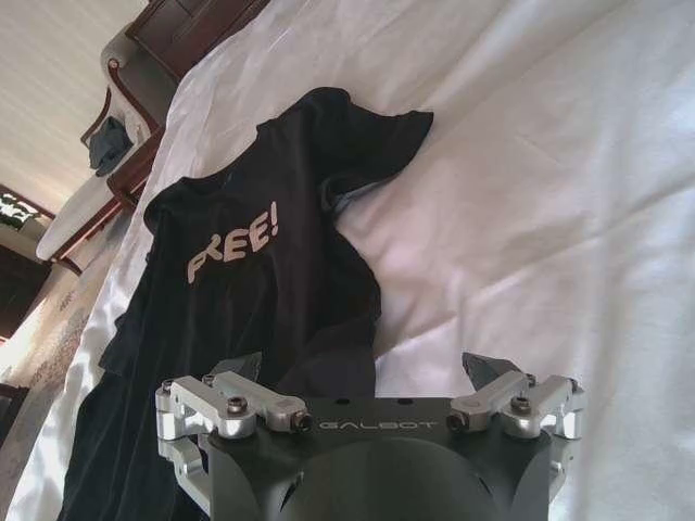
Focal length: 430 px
Pixel (x=166, y=36) sits 108.2 inches from the camera.
Pixel (x=591, y=204) sits 10.8 inches from the camera.
Of pixel (x=569, y=80) and pixel (x=214, y=242), the camera is closer to pixel (x=569, y=80).
Pixel (x=201, y=129) and pixel (x=566, y=341) sit about 36.5 inches from each other.
The depth offset of pixel (x=101, y=233) relative to pixel (x=201, y=129) is 123.3 inches.
In camera coordinates, pixel (x=566, y=341) has a depth of 9.5 inches.
Going straight from pixel (x=166, y=36) to pixel (x=101, y=233) covers 85.2 inches.
